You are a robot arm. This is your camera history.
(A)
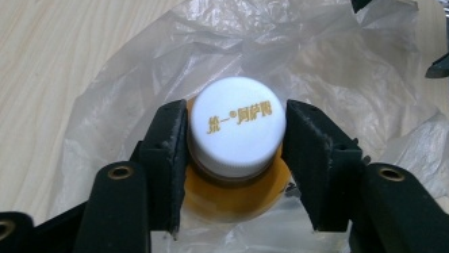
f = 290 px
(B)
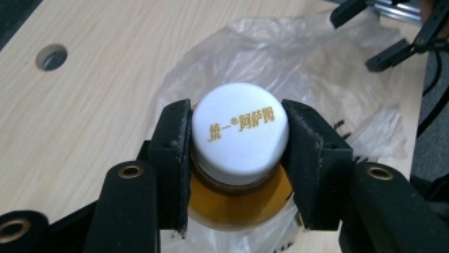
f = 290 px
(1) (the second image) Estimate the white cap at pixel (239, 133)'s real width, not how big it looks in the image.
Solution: 2.9 cm
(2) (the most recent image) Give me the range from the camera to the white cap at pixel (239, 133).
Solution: 9.0 cm
